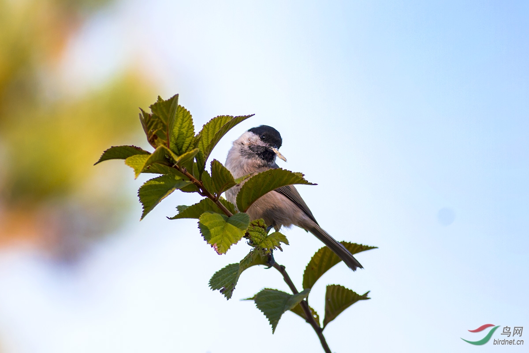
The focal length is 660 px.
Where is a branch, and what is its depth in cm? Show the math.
Position in the image: (204, 191)
Endpoints: (175, 166), (231, 215)
Span in the image = √((231 - 175)² + (215 - 166)²) = 74 px
Real span ≈ 4.5 cm
Distance = focal length × real span / span in the image = 660 × 4.5 / 74 = 40.1 cm
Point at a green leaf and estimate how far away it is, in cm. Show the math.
Position in the image: (266, 185)
Endpoints: (237, 197), (300, 173)
Span in the image = √((300 - 237)² + (197 - 173)²) = 67 px
Real span ≈ 4.2 cm
Distance = focal length × real span / span in the image = 660 × 4.2 / 67 = 41.4 cm
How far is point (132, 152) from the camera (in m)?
0.387
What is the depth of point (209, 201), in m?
0.402
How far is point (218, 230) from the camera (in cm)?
39.0
